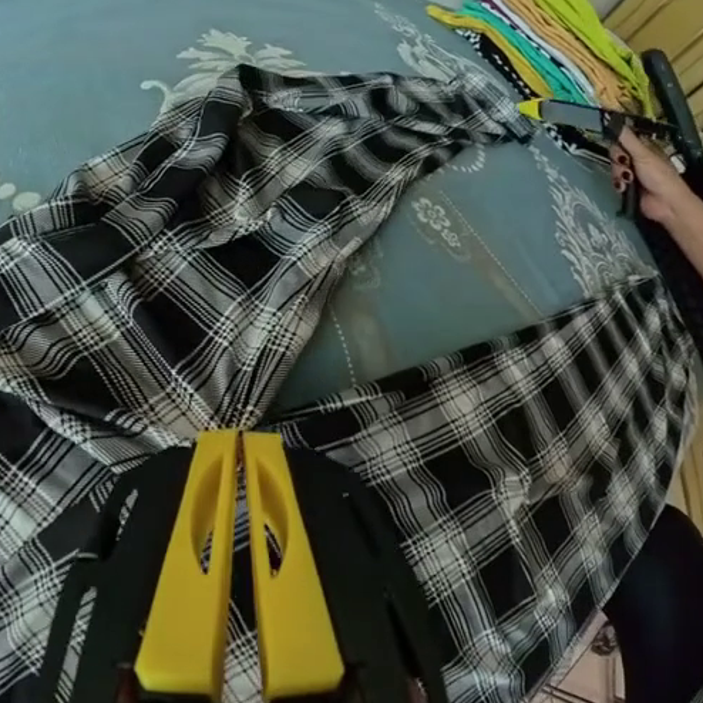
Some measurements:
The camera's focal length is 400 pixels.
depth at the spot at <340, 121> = 45 centimetres
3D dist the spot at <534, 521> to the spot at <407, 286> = 25 centimetres
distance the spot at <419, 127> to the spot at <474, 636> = 57 centimetres
